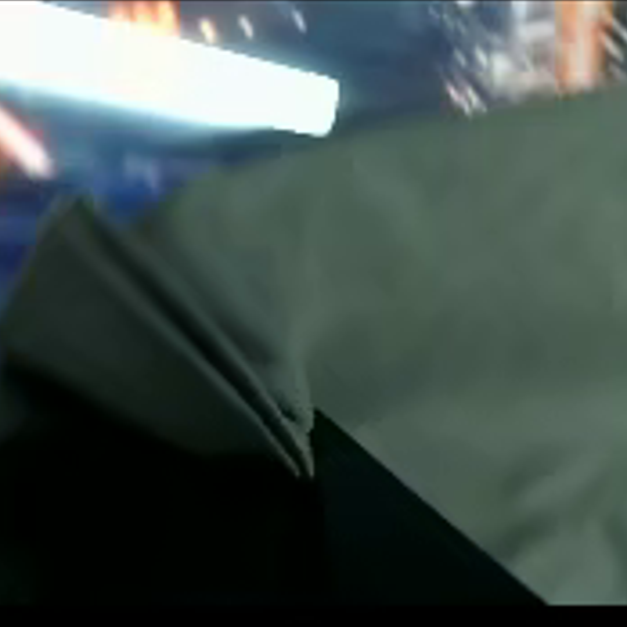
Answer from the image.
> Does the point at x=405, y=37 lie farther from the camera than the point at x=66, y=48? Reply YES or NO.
YES
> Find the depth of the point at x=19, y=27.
154 mm
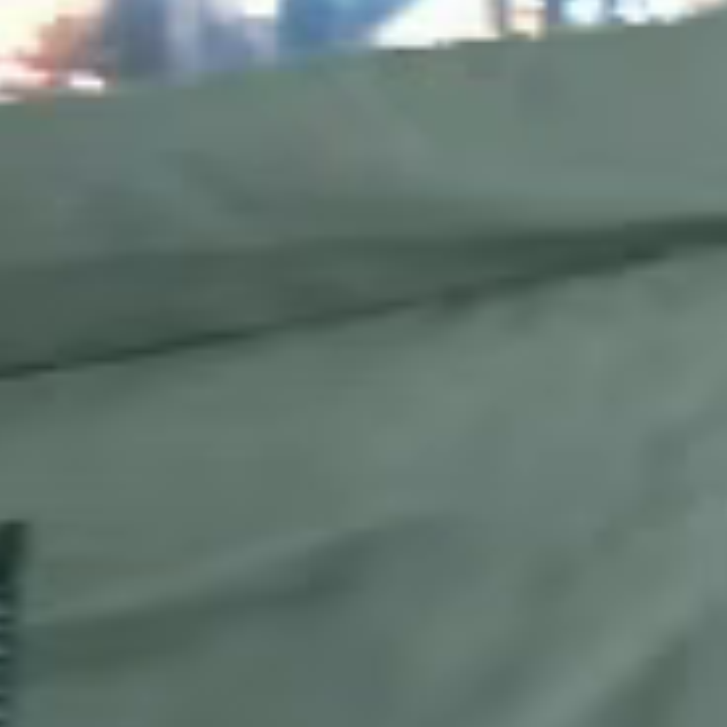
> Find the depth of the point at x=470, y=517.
390 mm
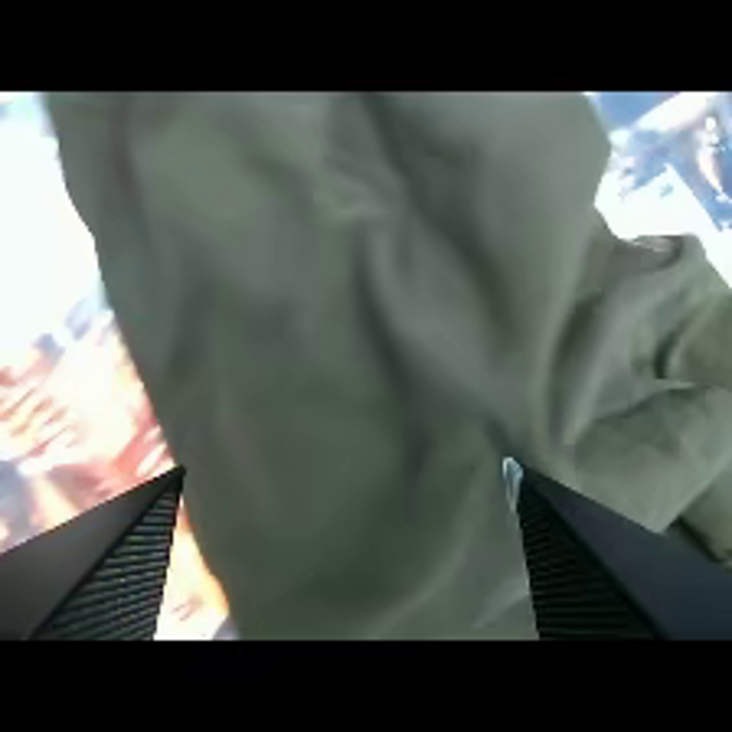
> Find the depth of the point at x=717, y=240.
305 mm
